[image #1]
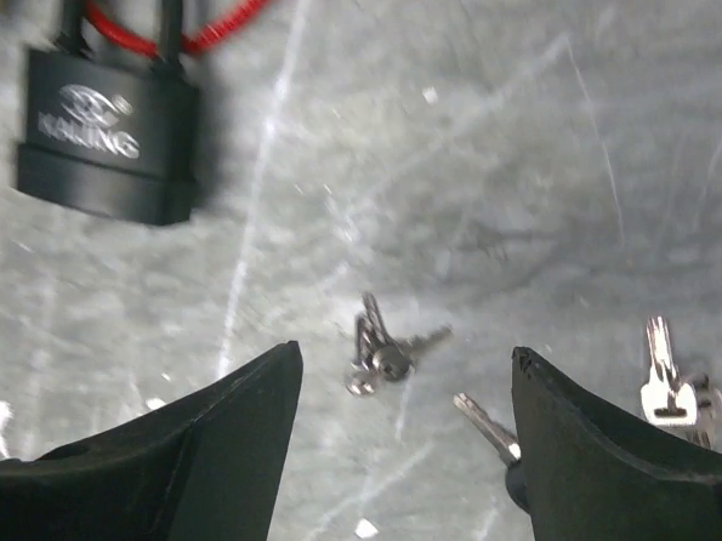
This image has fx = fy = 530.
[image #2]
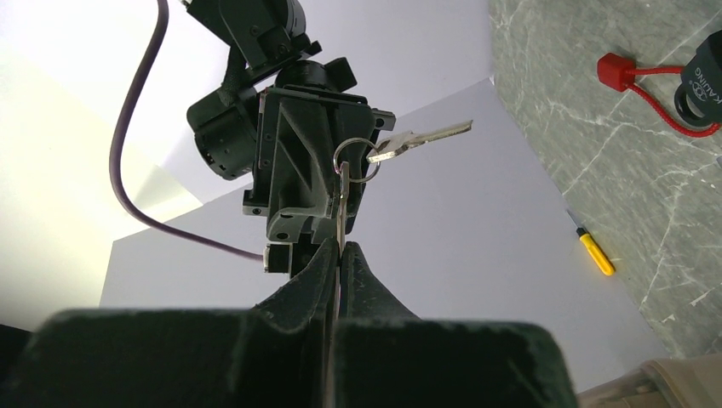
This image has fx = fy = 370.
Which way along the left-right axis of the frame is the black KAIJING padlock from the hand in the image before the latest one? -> Left.
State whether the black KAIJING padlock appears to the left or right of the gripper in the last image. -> Right.
